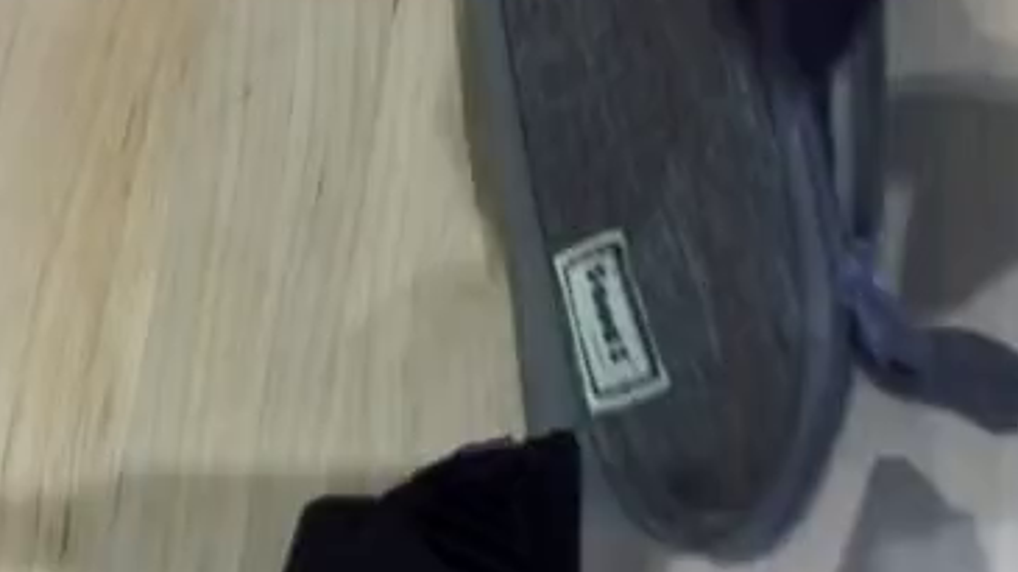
Q: Whats the length of the small white label
In inches, please.
A: 1.5
Q: how far away is the small white label from the camera in this shot
In inches, please.
A: 8.6
